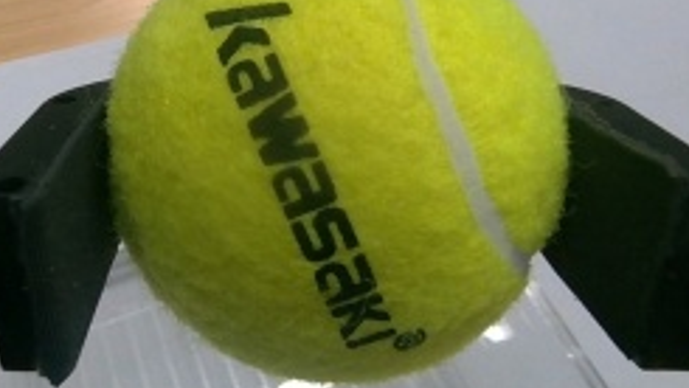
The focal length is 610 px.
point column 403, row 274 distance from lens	81 mm
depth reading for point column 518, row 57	85 mm
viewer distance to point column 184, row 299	89 mm
